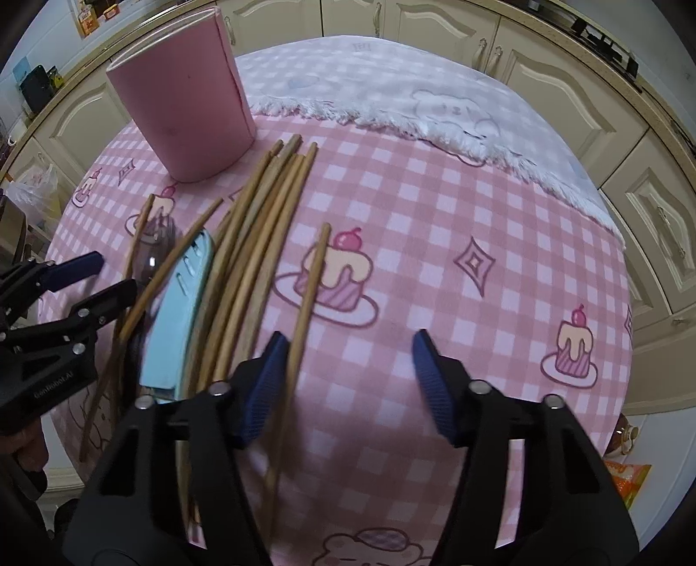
I want to know how far the white fluffy cloth located at x=435, y=100 is from the camera. In mm, please. Return JSON. Answer: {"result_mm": 195}
Say the depth of the tall pink cup located at x=182, y=104. In mm, please. Return JSON. Answer: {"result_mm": 111}
Find the depth of the surface at x=533, y=201. In mm, please. Return JSON. Answer: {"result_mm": 156}
For the log: distance between the tall pink cup located at x=182, y=104 and the white fluffy cloth located at x=435, y=100 (mm)? Return JSON. Answer: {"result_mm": 197}
